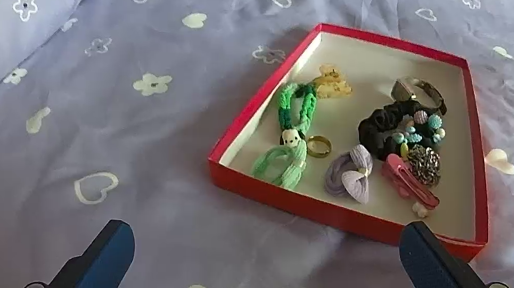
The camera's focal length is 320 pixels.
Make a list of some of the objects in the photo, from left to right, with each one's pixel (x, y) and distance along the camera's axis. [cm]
- beaded bracelet: [293, 148]; 25.2 cm
- green hair tie: [295, 157]; 24.3 cm
- green hair tie: [306, 91]; 31.7 cm
- yellow hair claw clip: [331, 83]; 32.0 cm
- purple scrunchie: [349, 173]; 23.2 cm
- red box lid: [360, 223]; 19.9 cm
- black scrunchie: [371, 130]; 26.5 cm
- pink hair clip: [395, 170]; 23.7 cm
- beaded bracelet: [425, 130]; 26.3 cm

